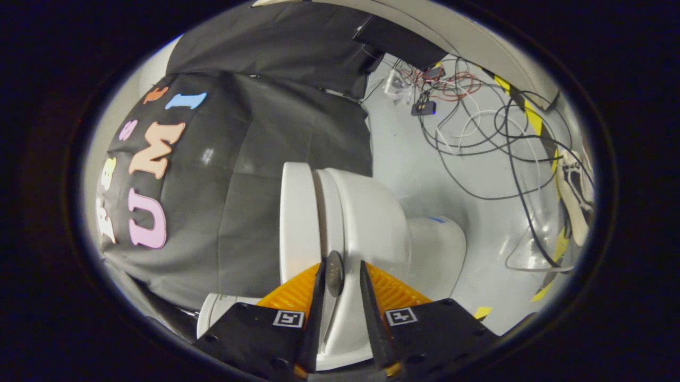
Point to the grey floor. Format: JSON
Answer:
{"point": [414, 164]}
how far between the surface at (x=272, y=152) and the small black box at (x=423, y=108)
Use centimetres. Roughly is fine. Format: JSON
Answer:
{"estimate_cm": 67}
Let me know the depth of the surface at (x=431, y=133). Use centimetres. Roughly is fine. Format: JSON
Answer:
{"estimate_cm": 48}
